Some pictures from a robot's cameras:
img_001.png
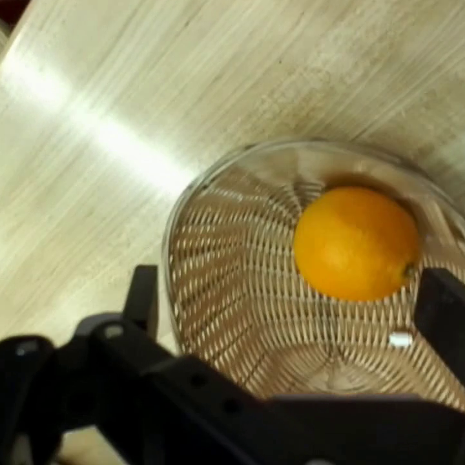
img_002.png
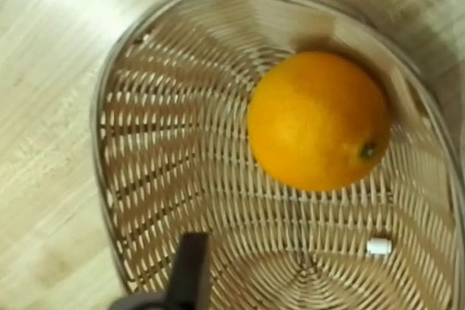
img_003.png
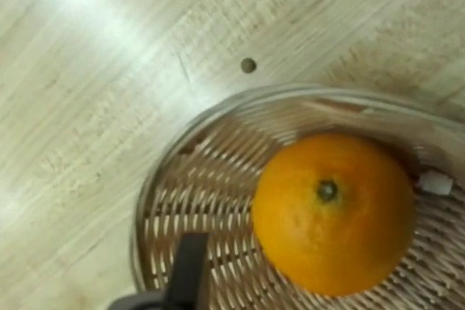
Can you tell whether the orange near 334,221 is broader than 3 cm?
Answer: yes
